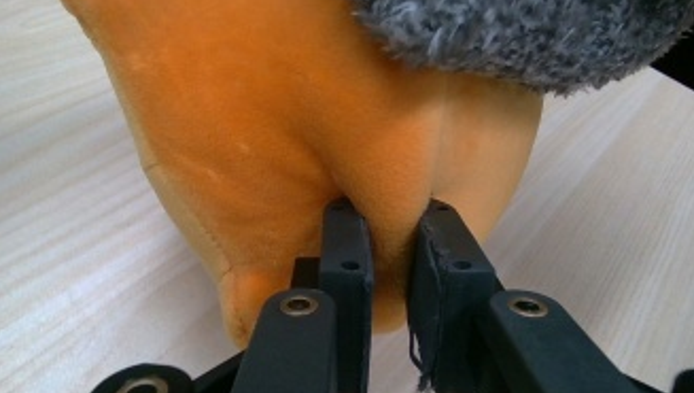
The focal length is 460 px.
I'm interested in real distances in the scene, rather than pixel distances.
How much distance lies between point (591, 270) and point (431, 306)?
147 millimetres

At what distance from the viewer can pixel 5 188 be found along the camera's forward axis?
0.162 meters

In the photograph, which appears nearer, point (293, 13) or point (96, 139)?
point (293, 13)

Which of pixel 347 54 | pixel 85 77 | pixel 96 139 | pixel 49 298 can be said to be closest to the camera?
pixel 347 54

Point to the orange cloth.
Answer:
(321, 117)

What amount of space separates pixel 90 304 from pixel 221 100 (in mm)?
86

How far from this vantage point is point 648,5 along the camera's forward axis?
4.12 inches

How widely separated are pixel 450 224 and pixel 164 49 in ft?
0.227

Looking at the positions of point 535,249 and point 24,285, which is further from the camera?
point 535,249

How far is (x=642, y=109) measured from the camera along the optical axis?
11.61 inches

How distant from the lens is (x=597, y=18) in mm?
99

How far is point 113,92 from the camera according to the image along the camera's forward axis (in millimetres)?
205

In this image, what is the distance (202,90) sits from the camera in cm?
10.0

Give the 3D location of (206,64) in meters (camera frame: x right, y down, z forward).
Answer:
(-0.030, -0.028, 0.098)

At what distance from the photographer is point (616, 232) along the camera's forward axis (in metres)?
0.214

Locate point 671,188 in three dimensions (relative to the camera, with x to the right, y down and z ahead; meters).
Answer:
(0.174, -0.004, 0.246)

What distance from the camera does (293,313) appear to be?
0.067 m

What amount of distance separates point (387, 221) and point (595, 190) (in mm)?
181
